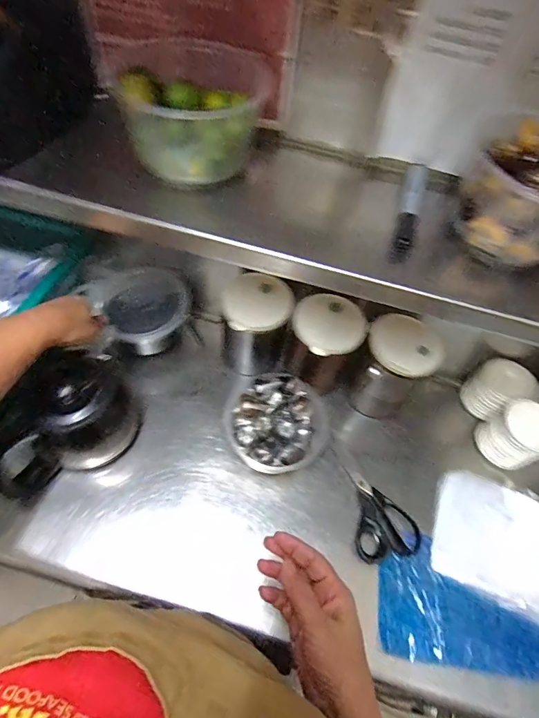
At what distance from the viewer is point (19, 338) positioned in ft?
1.231

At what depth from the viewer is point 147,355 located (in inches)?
25.50

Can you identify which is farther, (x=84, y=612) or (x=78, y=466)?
(x=78, y=466)

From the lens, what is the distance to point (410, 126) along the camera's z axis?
39.1 cm

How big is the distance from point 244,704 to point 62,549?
1.181 feet

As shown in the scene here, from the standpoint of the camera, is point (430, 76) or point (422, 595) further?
point (422, 595)

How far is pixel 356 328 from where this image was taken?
563mm

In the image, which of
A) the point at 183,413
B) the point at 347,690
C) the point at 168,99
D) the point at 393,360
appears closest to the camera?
the point at 347,690

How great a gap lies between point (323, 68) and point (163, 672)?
19.19 inches

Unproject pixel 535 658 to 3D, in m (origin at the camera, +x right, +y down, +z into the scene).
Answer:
(0.321, 0.363, 0.480)

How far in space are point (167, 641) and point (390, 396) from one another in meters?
0.464

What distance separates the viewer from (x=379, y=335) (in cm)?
55.7

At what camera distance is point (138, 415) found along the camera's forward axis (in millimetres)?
578

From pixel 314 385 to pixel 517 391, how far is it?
29.8 centimetres

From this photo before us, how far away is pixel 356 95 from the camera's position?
387 mm

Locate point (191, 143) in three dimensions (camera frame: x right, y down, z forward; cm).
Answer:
(-7.0, -19.4, 35.6)

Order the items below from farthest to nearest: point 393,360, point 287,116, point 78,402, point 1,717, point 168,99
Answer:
point 393,360 > point 78,402 > point 287,116 > point 168,99 > point 1,717

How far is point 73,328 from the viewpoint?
436 millimetres

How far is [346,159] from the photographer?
1.422 feet

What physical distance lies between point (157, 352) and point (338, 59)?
0.462m

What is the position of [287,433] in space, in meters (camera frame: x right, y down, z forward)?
(0.024, 0.100, 0.531)

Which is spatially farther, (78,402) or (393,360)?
(393,360)

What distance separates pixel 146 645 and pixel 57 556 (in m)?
0.338
